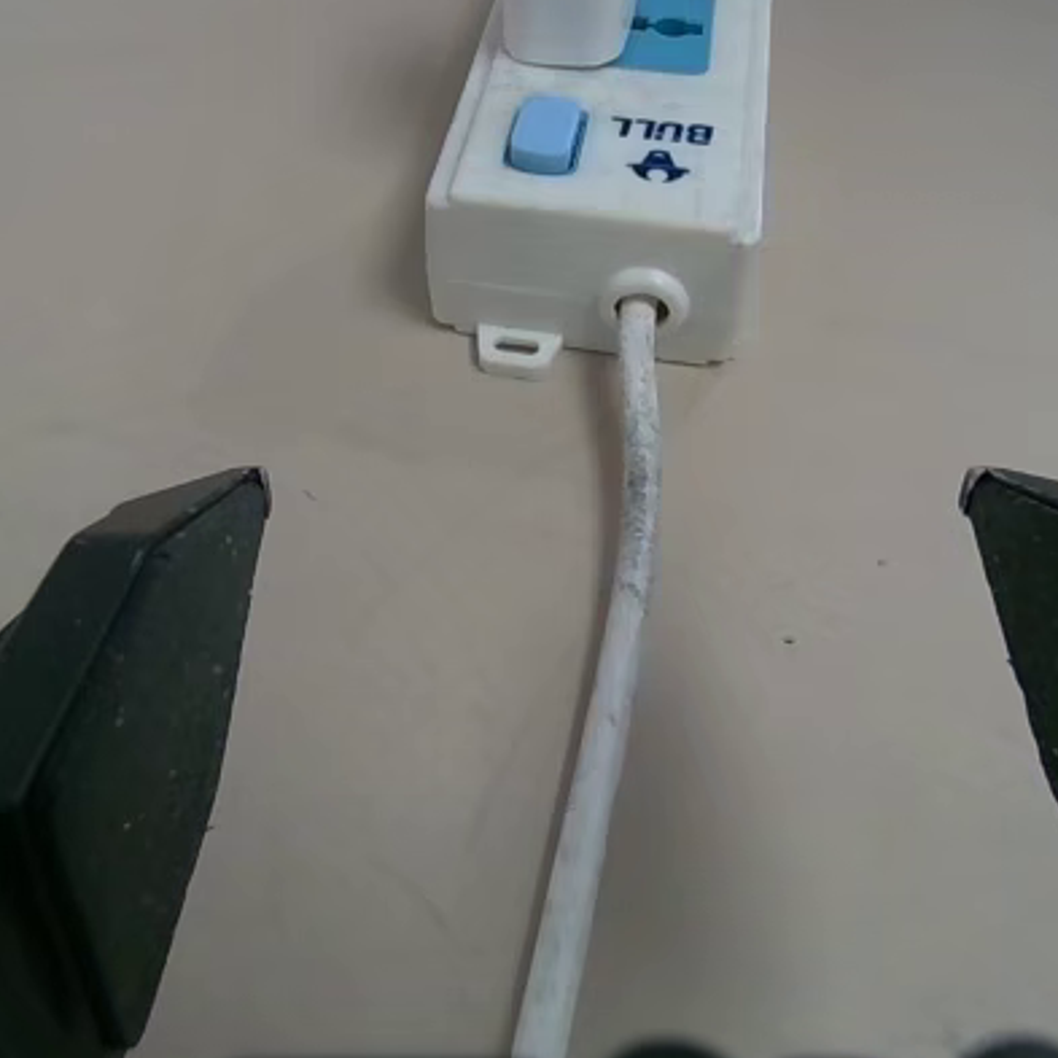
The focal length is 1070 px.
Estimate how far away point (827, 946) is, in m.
0.139
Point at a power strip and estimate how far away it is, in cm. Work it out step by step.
Pixel: (585, 189)
Edge pixels: (466, 83), (765, 96)
Size in pixels = sqrt((765 - 466)^2 + (96 - 83)^2) = 299 px
True size: about 5.5 cm
Distance from the camera = focal length * true size / size in pixels = 1070 * 5.5 / 299 = 19.7 cm
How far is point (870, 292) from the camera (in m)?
0.217
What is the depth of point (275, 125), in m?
0.240
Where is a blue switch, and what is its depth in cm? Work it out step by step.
Pixel: (545, 144)
Edge pixels: (511, 126), (579, 143)
Size in pixels = sqrt((579 - 511)^2 + (143 - 126)^2) = 70 px
True size: about 1.2 cm
Distance from the camera = focal length * true size / size in pixels = 1070 * 1.2 / 70 = 18.3 cm
